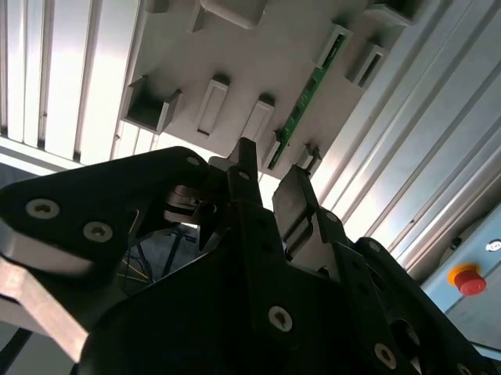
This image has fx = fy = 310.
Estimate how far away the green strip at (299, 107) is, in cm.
27.3
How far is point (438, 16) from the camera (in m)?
0.263
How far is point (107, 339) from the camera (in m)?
0.055
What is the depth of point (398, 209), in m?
0.368
